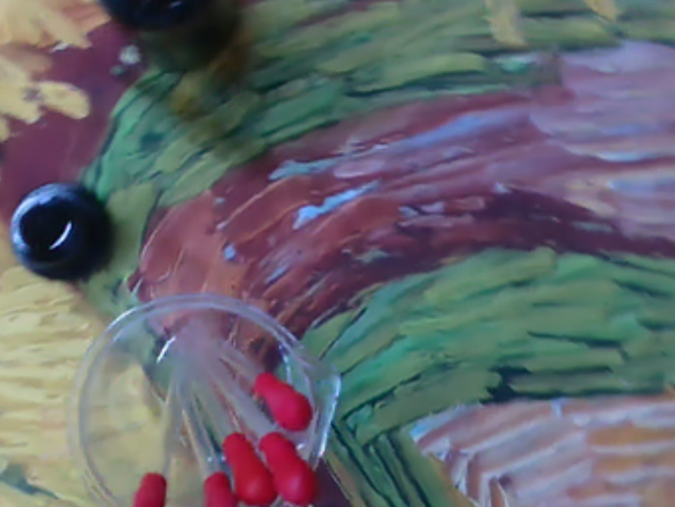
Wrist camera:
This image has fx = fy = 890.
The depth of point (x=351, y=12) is 16.2in.
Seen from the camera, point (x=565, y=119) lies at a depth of 16.4in.
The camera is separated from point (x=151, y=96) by 15.9in.
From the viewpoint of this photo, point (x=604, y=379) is 16.3in away.
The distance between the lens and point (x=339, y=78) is 16.2in.
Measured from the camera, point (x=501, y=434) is 16.1in away.
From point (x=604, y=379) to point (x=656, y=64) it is 5.7in.
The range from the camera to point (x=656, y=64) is 16.5in.
